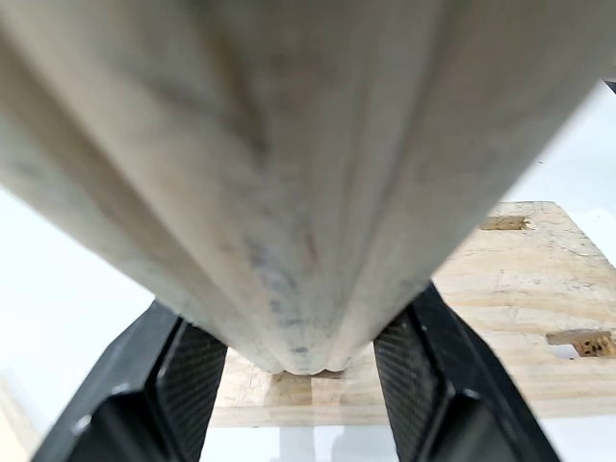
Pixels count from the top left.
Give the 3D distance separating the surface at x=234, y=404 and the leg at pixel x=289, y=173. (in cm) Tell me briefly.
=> 10.1 cm
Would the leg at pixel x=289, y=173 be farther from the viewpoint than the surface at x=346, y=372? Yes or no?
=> No
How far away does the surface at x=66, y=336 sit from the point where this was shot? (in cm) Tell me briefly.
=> Approximately 14.8 cm.
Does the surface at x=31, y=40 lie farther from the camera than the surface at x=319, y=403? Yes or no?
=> No
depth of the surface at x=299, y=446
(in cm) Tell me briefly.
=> 10.6 cm.
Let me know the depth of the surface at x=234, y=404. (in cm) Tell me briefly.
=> Somewhere near 10.9 cm.
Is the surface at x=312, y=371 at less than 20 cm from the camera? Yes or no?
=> Yes
